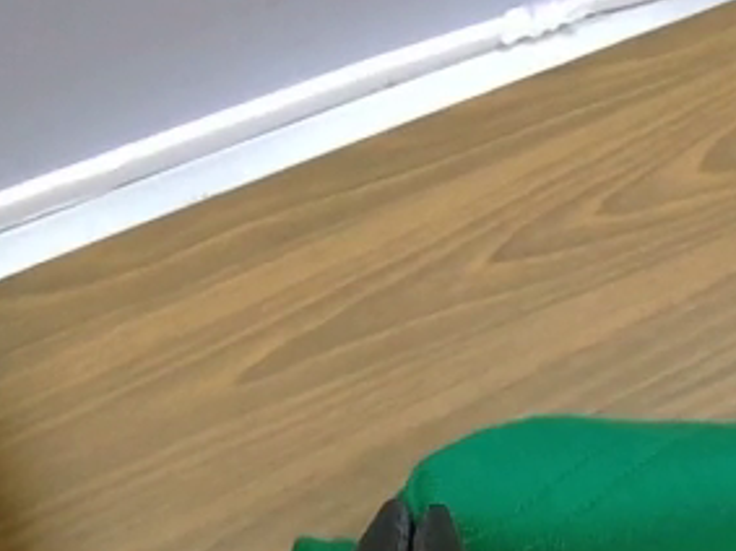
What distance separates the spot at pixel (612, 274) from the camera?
The spot at pixel (612, 274) sits about 36.4 centimetres away.
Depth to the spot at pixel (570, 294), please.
36.1 centimetres from the camera.
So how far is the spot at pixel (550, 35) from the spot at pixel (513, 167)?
About 6.4 centimetres.
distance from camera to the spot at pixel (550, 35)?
41.3 centimetres, roughly.
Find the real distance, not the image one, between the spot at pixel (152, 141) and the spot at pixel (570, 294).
Close to 16.4 centimetres.
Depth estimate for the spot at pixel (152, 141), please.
Its depth is about 39.1 centimetres.
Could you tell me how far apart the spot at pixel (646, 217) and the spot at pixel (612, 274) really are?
Roughly 2.8 centimetres.
